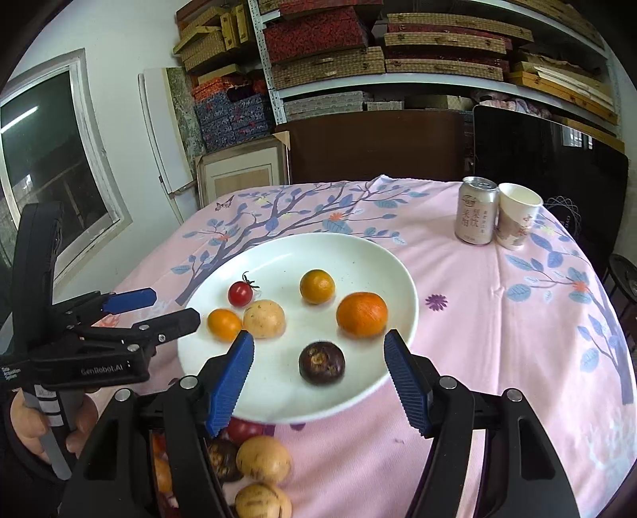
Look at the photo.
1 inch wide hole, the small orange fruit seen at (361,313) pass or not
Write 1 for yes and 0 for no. 0
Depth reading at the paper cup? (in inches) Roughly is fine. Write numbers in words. Nine inches.
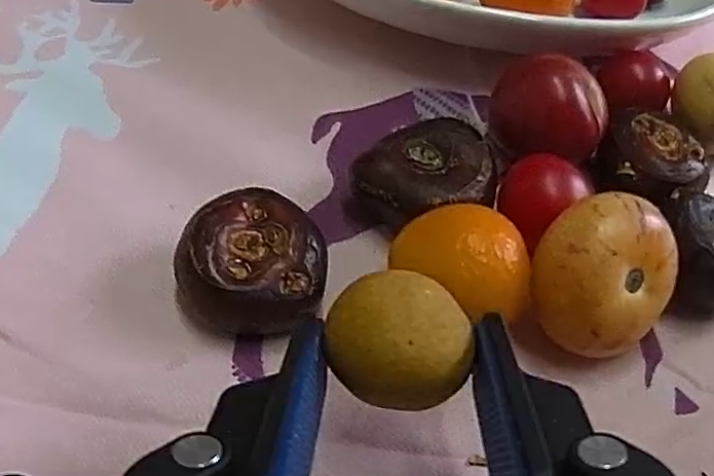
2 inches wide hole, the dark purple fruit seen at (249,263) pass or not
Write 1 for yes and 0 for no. 1
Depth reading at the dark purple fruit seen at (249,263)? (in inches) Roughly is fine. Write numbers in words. Six inches.
